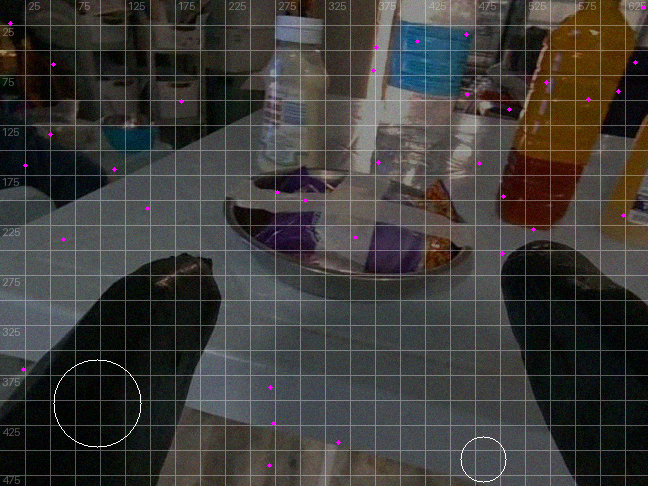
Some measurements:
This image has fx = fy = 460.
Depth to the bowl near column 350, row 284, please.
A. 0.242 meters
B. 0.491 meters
A
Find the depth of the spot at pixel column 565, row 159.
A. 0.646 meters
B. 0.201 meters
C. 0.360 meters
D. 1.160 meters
C
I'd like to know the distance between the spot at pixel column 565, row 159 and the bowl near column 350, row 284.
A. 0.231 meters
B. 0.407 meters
A
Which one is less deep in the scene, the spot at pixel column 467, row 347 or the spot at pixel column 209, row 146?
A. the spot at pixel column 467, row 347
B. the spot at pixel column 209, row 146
A
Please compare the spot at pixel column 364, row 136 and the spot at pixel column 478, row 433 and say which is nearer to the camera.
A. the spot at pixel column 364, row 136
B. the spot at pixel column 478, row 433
B
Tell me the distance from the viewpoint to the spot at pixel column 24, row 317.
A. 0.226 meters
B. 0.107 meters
A
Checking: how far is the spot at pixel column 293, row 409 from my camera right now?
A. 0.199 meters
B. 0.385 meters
A
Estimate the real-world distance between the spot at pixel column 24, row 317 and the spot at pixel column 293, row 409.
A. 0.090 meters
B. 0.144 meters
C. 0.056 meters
B
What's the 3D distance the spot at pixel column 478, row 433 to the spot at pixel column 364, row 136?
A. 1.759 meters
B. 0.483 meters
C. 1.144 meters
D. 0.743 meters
B
